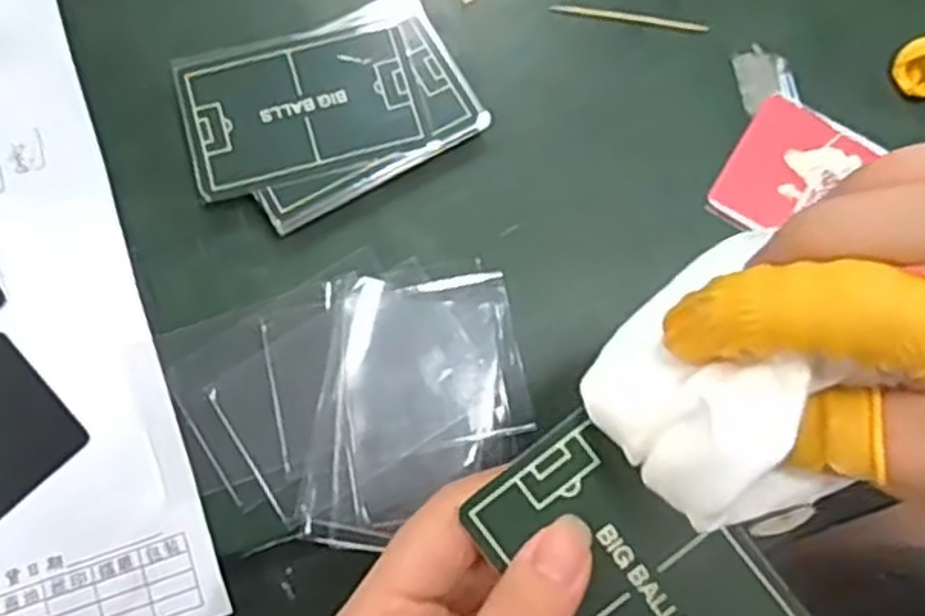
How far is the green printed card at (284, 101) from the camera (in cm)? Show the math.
Endpoints: (185, 135), (411, 78)
Real size ≈ 8.6 cm
Size in the image = √((411 - 185)² + (135 - 78)²) = 233 px
Focal length ≈ 890 px
Distance from the camera = focal length · real size / size in the image = 890 · 8.6 / 233 = 32.8 cm
